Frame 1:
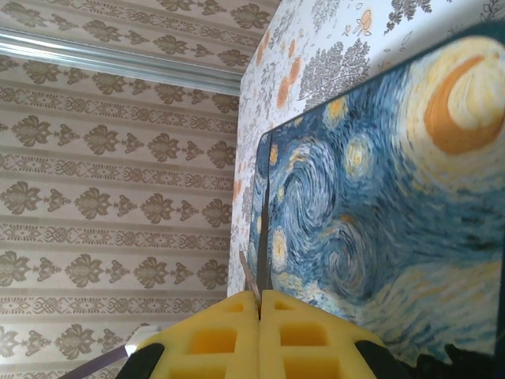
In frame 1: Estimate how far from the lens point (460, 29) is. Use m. 0.152
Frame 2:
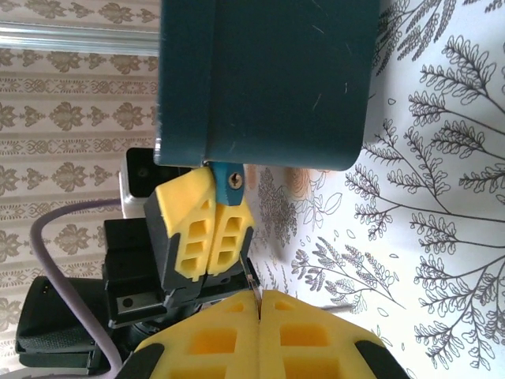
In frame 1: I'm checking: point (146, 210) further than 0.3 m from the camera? Yes
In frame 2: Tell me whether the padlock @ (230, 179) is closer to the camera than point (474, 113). No
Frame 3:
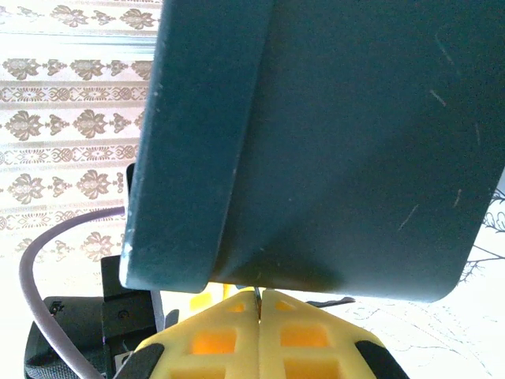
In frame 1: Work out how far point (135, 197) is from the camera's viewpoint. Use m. 0.686
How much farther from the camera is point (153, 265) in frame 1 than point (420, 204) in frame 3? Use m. 0.620
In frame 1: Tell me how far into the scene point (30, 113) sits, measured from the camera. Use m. 0.648
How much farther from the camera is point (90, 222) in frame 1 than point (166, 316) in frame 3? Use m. 0.530
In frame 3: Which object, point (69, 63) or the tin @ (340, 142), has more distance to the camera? point (69, 63)
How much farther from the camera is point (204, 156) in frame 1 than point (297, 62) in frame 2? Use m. 0.637
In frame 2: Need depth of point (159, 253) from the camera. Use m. 0.175
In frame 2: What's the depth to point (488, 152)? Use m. 0.084
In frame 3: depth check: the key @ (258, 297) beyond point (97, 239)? No
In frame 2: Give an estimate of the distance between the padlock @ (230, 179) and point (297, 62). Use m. 0.068
